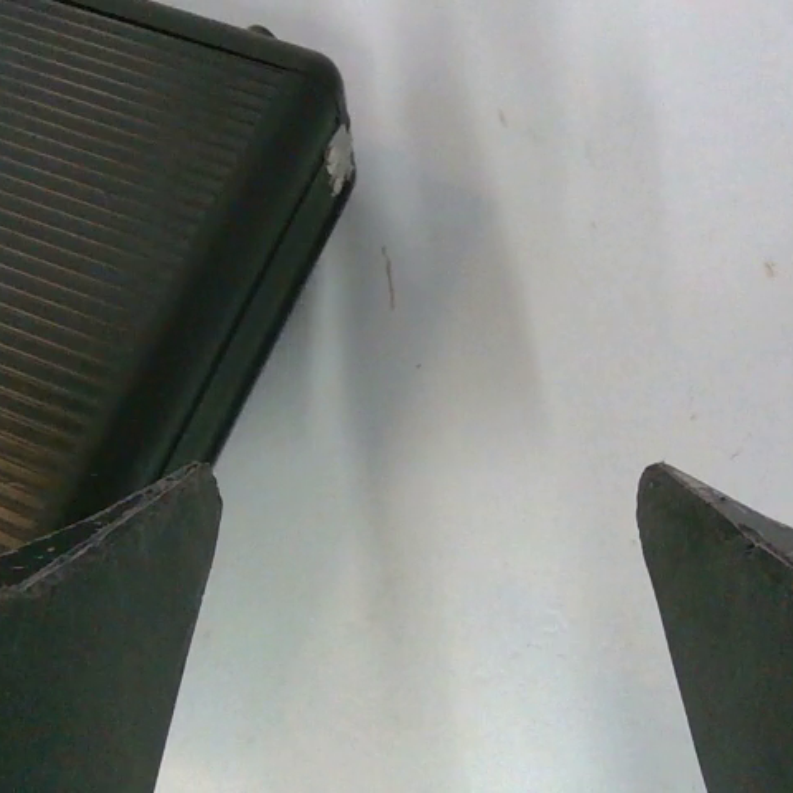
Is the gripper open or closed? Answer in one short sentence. The gripper is open.
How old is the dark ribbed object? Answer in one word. Unknown
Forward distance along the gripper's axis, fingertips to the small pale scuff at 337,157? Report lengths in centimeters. 12.8
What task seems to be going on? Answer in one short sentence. The task isn't clear, but the gripper may be about to pick up the dark ribbed object.
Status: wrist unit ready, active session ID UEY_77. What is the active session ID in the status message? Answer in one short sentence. The active session ID is UEY_77.
